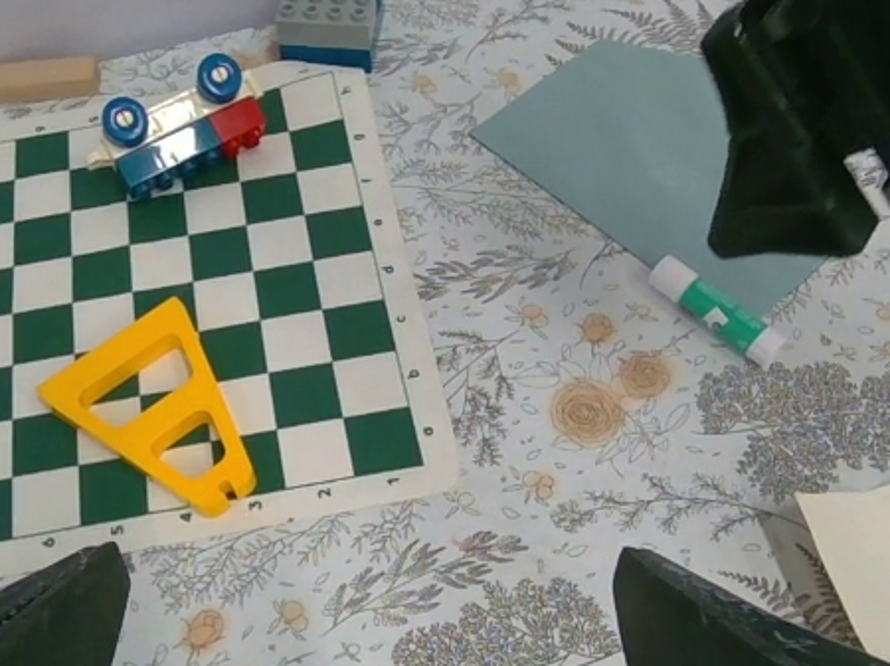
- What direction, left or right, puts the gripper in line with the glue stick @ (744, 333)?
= right
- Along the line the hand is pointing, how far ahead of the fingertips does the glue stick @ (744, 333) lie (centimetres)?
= 27.1
